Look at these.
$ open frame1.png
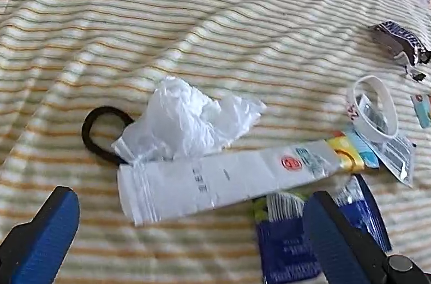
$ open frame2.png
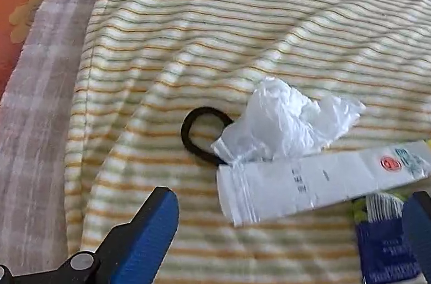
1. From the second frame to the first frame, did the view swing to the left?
no
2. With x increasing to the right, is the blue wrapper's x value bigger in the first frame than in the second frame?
no
